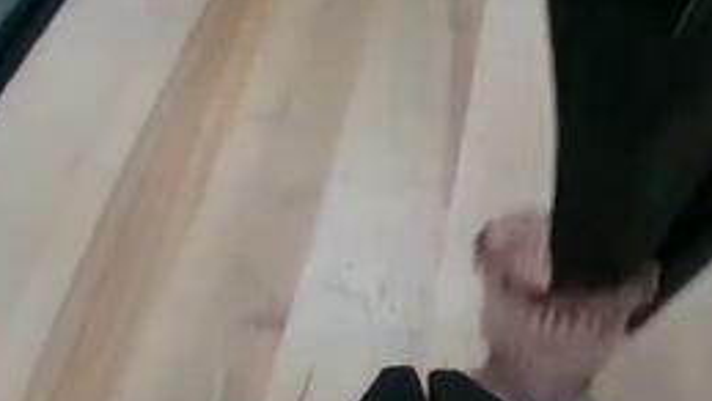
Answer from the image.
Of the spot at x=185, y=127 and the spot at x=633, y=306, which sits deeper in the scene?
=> The spot at x=185, y=127.
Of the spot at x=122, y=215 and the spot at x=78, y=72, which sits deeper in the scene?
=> The spot at x=78, y=72.
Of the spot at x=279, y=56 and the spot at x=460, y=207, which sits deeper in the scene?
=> The spot at x=279, y=56.
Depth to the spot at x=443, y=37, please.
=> 40.2 cm.
